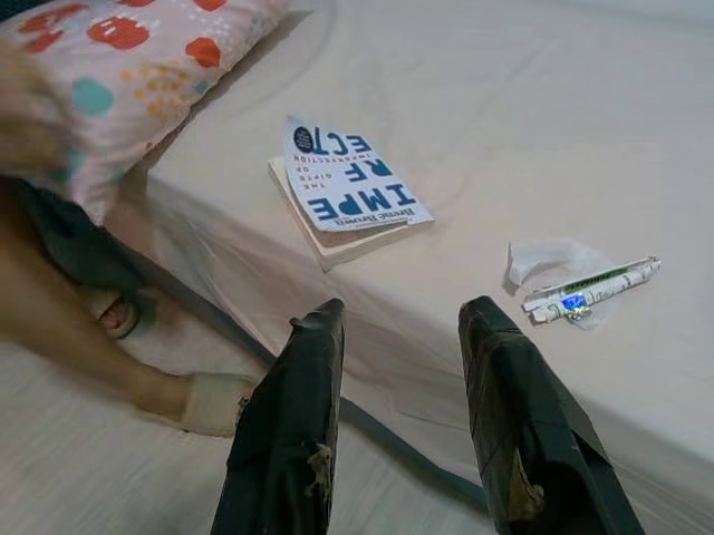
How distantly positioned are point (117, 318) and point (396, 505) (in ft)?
2.22

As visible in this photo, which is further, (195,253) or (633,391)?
(195,253)

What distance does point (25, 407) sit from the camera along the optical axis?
89.1 centimetres

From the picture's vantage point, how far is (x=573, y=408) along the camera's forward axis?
0.07 m

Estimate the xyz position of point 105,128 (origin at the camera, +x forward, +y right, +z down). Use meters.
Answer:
(0.550, -0.305, -0.163)

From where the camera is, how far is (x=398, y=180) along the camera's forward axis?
1.922 ft

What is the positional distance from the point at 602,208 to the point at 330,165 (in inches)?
13.07

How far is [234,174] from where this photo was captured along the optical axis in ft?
2.06

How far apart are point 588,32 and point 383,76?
16.25 inches

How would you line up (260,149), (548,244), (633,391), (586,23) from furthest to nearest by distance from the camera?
(586,23) → (260,149) → (548,244) → (633,391)

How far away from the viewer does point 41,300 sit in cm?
73.9

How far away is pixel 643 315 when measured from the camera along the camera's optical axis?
43.2 cm

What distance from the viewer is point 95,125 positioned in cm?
54.8

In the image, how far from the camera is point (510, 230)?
0.53 meters

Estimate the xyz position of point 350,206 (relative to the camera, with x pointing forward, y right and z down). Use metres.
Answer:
(0.530, -0.007, -0.066)

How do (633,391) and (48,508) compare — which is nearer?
(633,391)

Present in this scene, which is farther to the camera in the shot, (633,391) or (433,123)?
(433,123)

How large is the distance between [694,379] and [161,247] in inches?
27.85

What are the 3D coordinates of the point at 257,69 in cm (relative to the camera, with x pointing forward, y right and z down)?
(81.1, -17.9, -34.6)

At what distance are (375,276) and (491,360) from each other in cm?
42.1

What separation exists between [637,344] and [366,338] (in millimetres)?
273

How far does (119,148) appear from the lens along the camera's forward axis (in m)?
0.55

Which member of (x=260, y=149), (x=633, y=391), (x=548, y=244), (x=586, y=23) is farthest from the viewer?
(x=586, y=23)
